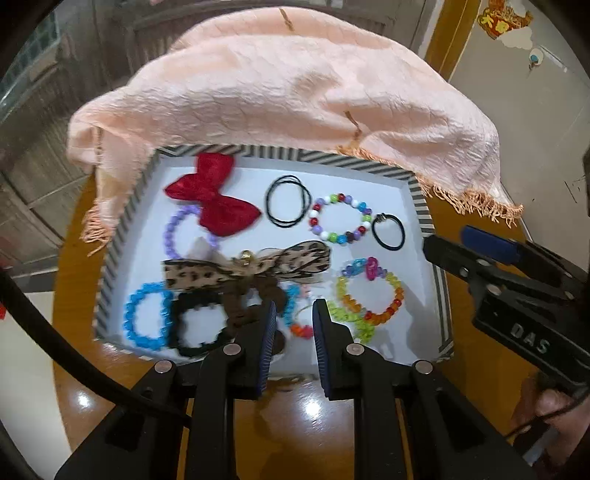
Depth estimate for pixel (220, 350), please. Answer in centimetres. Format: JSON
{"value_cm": 7.5}
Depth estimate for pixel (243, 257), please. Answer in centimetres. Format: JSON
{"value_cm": 20.4}
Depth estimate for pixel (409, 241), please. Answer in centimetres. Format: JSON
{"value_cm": 24.5}
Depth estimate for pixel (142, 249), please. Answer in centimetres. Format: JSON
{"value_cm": 20.2}
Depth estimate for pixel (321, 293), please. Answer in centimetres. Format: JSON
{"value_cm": 20.7}
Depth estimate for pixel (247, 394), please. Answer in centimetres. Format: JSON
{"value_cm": 6.5}
